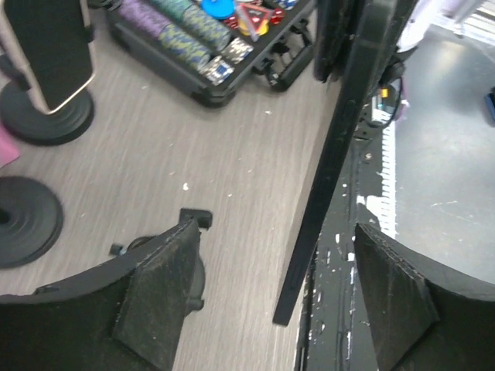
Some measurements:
sideways move needed to align with the stand seen at (8, 214) (mm)? Just the number. Count left as positive.
=> 310
Quick one: depth of the stand seen at (8, 214) (mm)? Just the number.
=> 381
